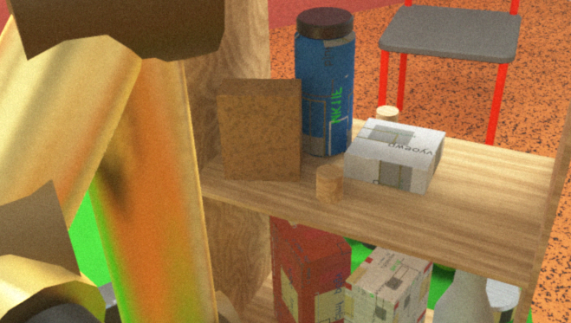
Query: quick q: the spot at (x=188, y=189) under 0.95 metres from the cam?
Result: yep
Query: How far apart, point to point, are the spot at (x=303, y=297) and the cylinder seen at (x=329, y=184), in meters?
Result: 0.179
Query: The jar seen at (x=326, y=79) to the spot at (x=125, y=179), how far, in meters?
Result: 0.277
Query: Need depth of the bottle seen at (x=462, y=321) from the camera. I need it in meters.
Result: 0.613
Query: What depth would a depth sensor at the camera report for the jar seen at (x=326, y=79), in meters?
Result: 0.595
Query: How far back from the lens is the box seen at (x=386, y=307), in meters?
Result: 0.632
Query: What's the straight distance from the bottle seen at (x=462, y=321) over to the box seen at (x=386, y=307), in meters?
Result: 0.076
